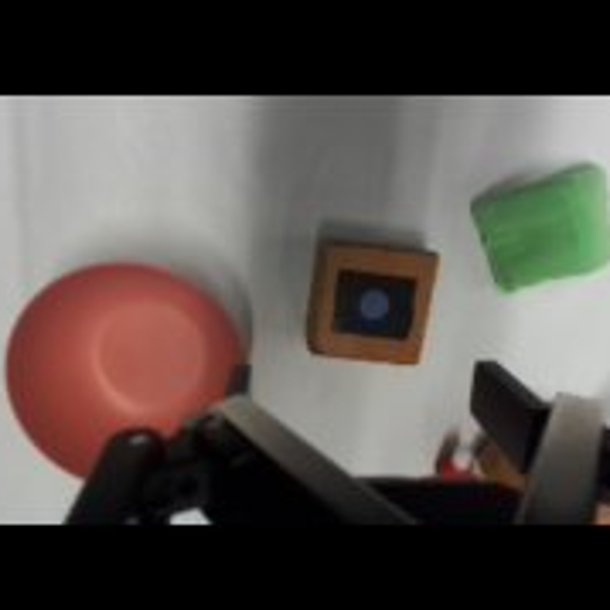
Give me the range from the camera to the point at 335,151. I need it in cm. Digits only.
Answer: 32.7
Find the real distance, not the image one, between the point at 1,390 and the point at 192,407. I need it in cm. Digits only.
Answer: 16.6
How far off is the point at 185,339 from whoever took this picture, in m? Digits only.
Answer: 0.344
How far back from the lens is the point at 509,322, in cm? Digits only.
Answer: 36.5
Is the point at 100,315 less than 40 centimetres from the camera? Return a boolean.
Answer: True
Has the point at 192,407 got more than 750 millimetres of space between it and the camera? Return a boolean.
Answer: False
